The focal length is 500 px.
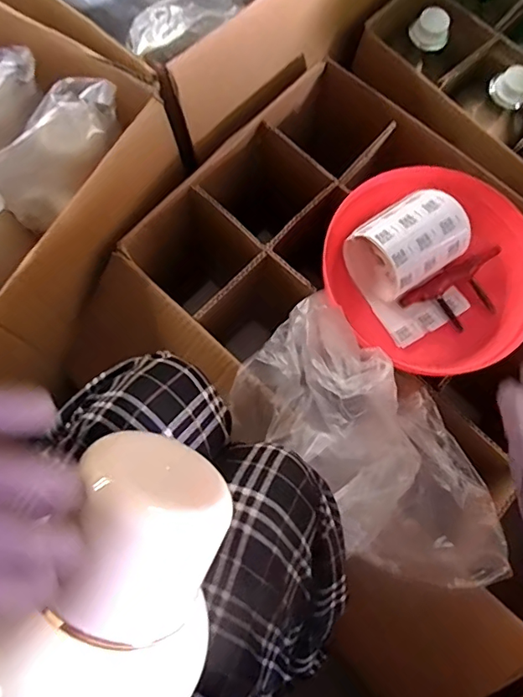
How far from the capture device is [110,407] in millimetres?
326

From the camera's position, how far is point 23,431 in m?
0.227

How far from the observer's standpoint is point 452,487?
0.483 meters

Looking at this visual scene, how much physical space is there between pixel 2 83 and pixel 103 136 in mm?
133

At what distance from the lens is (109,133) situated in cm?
57.8

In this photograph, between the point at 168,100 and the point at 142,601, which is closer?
the point at 142,601

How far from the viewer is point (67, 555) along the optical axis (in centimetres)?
21.4

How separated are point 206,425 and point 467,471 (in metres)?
0.296

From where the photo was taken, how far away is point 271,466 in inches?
13.09

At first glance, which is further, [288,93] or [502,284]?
[288,93]

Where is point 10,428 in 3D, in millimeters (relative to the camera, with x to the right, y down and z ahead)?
(-111, 35, 223)

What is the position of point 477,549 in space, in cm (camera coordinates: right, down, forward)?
(20.5, 19.2, 47.9)

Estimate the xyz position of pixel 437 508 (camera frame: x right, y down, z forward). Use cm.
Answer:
(17.1, 15.5, 48.8)

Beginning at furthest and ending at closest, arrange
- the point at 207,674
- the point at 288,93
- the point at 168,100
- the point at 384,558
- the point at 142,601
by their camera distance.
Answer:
the point at 288,93, the point at 168,100, the point at 384,558, the point at 207,674, the point at 142,601

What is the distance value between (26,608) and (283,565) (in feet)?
0.520

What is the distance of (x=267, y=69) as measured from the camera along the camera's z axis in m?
0.649

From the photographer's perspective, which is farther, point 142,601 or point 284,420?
point 284,420

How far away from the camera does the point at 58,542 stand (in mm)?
212

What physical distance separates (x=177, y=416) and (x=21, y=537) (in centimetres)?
13.2

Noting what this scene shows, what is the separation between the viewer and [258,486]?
32.2 centimetres

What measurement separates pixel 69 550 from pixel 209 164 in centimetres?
49.7

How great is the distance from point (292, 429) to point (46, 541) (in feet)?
1.059

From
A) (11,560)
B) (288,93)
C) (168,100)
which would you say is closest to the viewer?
(11,560)
